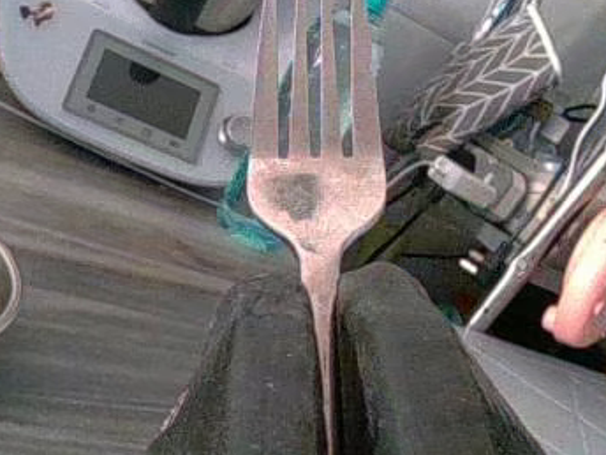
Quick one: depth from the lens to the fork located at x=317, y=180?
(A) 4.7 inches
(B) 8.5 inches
A

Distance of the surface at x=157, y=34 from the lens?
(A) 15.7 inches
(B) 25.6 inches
B

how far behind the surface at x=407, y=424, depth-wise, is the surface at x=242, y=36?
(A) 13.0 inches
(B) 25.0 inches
B

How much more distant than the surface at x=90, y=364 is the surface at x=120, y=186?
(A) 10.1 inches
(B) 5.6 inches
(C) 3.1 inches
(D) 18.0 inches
A

